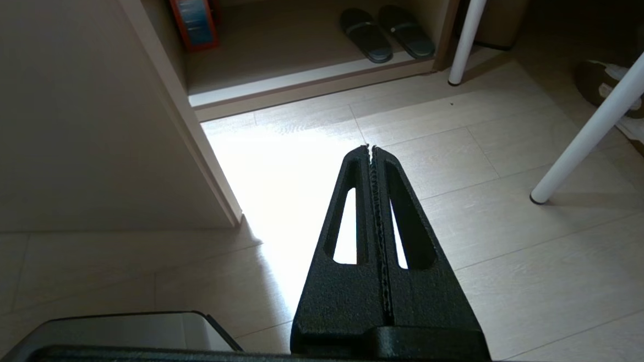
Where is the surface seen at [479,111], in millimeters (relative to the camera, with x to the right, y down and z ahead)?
(485, -211, 1058)

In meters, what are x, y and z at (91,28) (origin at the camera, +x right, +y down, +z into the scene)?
(-0.288, -0.191, 0.449)

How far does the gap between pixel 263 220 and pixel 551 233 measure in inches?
28.13

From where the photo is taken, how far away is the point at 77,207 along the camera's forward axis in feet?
2.596

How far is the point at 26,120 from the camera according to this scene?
22.58 inches

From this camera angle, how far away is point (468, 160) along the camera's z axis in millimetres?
968

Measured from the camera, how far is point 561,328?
0.725 meters

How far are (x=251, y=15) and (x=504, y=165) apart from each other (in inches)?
38.72

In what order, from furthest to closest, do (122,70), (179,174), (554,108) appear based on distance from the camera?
(554,108) > (179,174) > (122,70)

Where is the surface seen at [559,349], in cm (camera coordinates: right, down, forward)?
(49.1, 34.9, 70.3)

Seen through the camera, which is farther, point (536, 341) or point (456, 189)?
point (456, 189)

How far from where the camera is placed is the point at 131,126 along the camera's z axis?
23.19 inches

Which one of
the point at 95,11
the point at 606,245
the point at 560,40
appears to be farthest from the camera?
the point at 560,40

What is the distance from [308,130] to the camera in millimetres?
1061

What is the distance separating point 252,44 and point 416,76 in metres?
0.557

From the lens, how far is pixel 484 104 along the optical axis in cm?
107.2

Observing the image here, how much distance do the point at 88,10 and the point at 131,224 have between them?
562 mm

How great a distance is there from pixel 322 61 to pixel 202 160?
616 mm

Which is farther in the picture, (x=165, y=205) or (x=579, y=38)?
(x=579, y=38)

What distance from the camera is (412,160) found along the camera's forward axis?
3.223 feet

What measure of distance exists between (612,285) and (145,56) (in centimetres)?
102.1

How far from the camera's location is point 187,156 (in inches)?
25.81
